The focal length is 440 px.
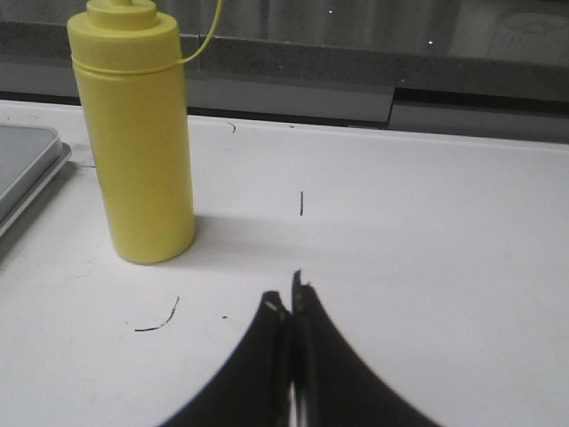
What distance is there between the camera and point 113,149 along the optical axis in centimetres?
26.3

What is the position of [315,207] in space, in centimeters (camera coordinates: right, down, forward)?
(3.0, 0.4, 39.3)

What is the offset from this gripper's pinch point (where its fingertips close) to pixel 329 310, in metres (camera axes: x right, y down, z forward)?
(0.029, 0.041, 0.181)

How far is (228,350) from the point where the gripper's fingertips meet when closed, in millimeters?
165

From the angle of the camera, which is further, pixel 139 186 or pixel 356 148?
pixel 356 148

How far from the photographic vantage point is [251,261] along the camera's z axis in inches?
13.02

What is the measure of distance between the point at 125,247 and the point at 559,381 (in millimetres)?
292

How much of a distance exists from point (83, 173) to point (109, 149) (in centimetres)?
17.1

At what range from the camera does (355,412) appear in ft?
0.206

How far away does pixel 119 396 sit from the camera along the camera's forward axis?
0.785 ft

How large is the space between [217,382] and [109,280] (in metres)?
0.258

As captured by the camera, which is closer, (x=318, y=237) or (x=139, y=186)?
(x=139, y=186)

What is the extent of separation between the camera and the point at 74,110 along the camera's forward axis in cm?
51.9

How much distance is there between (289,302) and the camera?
10.2cm

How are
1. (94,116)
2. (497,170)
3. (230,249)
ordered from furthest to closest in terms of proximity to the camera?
(497,170) > (230,249) > (94,116)

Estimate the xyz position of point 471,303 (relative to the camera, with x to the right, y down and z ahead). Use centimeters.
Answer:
(13.3, 7.0, 31.0)

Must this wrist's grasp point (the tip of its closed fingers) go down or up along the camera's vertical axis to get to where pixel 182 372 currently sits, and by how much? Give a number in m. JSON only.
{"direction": "down", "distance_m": 0.065}

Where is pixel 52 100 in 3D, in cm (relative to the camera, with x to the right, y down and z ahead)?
(-27.7, -12.5, 53.5)

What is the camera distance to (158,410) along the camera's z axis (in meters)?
0.234

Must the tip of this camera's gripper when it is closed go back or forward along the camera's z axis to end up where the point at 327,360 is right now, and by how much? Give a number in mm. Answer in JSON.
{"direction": "back", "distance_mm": 38}

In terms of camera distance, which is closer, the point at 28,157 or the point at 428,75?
the point at 28,157

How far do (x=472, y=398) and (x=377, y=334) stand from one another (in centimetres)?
6.3

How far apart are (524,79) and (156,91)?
0.414 metres

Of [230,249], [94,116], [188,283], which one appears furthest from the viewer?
[230,249]

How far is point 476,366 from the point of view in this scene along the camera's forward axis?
0.269 m

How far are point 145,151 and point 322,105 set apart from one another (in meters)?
0.303

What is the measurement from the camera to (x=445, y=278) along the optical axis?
0.329 m
